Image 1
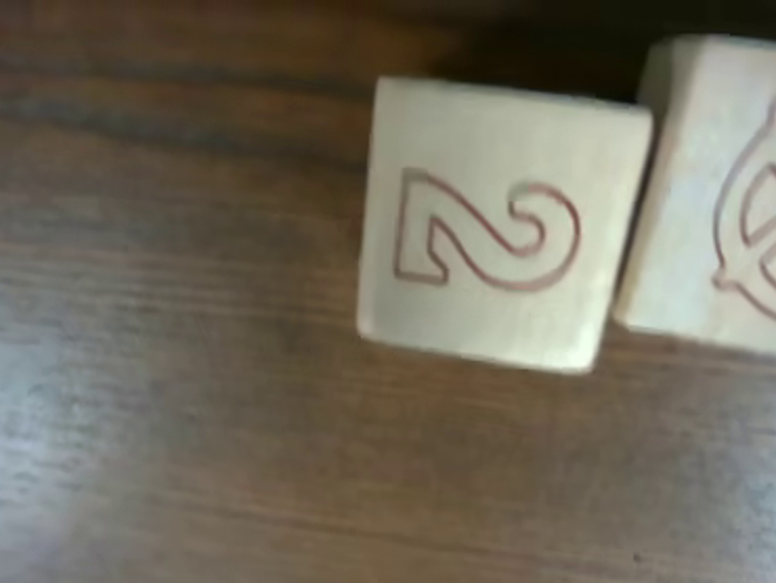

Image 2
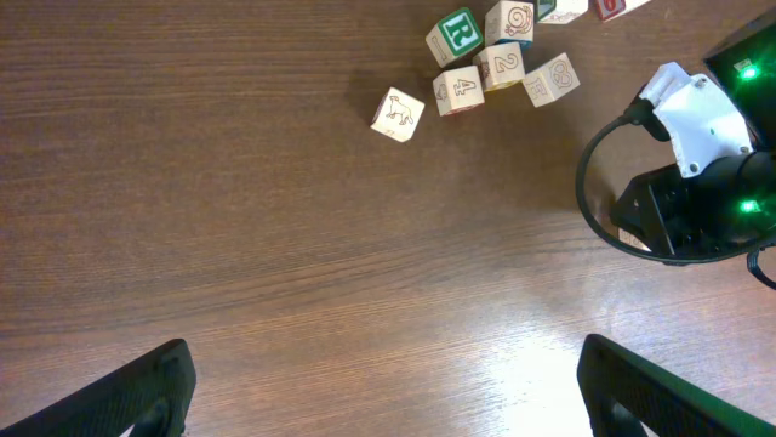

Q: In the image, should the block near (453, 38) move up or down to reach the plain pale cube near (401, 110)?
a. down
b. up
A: a
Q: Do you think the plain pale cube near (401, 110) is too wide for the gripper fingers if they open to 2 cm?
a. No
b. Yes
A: b
